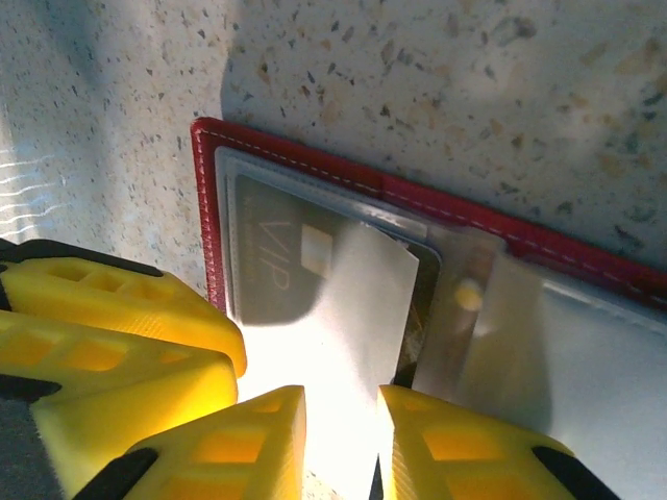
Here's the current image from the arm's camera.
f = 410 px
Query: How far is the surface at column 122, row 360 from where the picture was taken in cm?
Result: 8 centimeters
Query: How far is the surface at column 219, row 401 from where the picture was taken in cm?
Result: 9 centimeters
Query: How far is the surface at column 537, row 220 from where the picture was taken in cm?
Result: 6 centimeters
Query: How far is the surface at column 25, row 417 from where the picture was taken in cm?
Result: 7 centimeters
